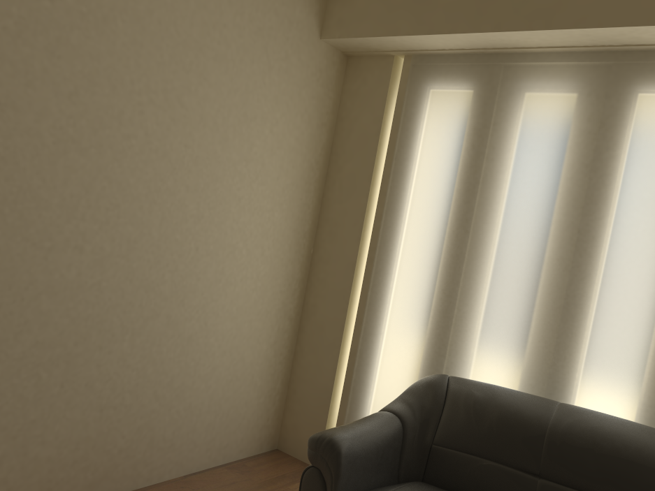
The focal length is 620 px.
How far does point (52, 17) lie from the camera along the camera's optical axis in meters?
2.43

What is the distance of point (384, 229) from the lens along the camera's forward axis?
12.1ft

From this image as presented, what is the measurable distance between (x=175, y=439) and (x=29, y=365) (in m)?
1.02

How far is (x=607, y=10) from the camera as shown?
278 centimetres

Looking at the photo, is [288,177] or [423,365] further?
[288,177]

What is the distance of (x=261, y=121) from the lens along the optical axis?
345 centimetres

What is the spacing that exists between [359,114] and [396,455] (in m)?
2.06

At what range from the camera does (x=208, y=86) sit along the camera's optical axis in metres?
3.11

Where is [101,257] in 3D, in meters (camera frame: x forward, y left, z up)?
(2.78, 1.02, -0.05)

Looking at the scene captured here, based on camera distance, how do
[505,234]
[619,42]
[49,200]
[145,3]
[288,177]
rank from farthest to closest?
[288,177] → [505,234] → [619,42] → [145,3] → [49,200]

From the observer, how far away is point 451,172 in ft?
11.4

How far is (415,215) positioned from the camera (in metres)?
3.58

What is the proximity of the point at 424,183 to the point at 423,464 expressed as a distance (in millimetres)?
1531

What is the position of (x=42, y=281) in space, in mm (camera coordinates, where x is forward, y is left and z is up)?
(2579, 1195, -152)

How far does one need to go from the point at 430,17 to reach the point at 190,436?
8.58 feet

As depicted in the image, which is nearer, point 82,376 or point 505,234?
point 82,376

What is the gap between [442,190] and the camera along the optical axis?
137 inches

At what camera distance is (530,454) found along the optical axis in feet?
8.80

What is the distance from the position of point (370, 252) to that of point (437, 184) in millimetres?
587

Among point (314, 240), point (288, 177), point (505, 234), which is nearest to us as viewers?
point (505, 234)

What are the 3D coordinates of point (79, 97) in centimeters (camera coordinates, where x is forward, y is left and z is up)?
(257, 103, 62)

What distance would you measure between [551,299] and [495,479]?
922 millimetres

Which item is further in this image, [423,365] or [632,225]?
[423,365]
